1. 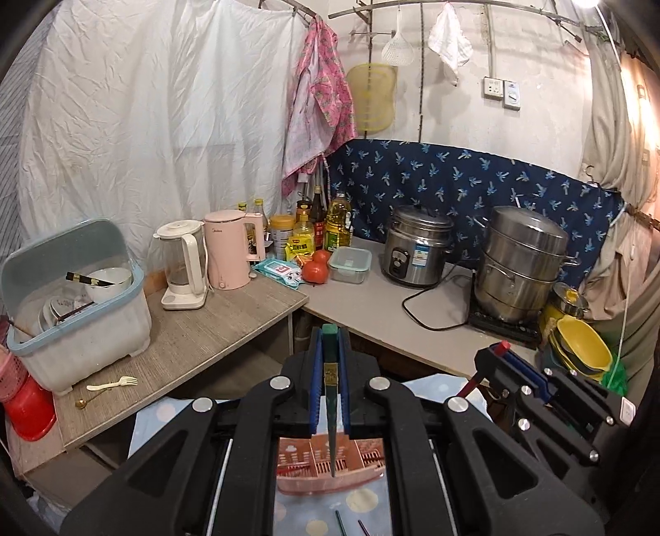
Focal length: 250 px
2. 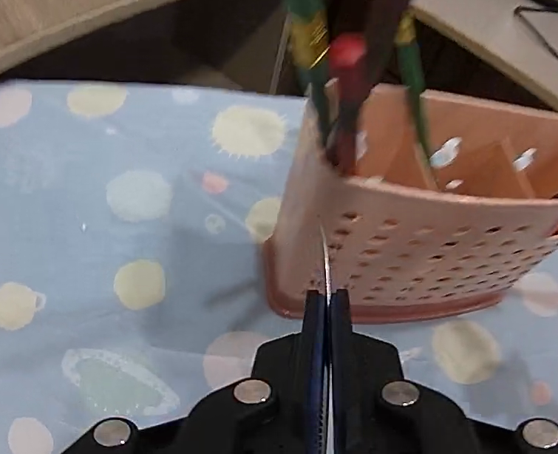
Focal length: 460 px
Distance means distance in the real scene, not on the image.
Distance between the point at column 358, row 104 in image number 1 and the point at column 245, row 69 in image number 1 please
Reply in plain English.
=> My estimate is 62.2cm.
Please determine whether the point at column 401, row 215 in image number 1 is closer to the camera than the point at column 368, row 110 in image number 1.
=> Yes
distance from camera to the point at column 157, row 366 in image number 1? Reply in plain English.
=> Roughly 44.7cm.
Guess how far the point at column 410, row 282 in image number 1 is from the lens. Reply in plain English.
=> The point at column 410, row 282 in image number 1 sits about 88.2cm away.
